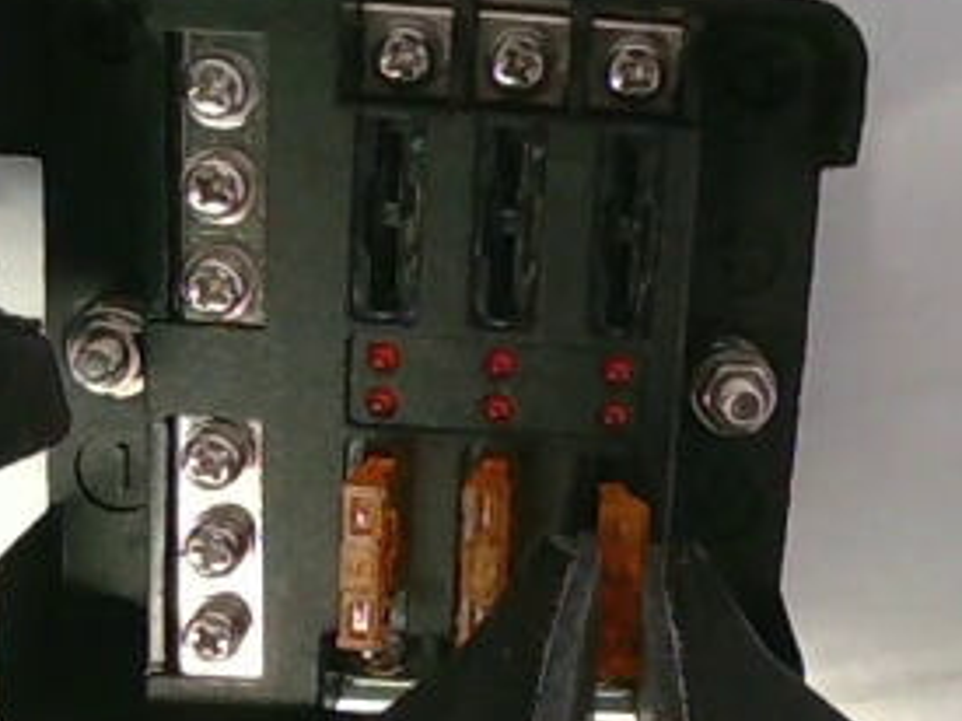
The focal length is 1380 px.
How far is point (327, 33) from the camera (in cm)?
13.7
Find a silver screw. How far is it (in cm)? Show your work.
Location: (739, 393)
Endpoints: (736, 341), (736, 435)
Size in the image = 435 - 341 = 94 px
True size ≈ 1.0 cm
Distance from the camera = focal length × true size / size in the image = 1380 × 1.0 / 94 = 14.7 cm
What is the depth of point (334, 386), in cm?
14.6
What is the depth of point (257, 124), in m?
0.14
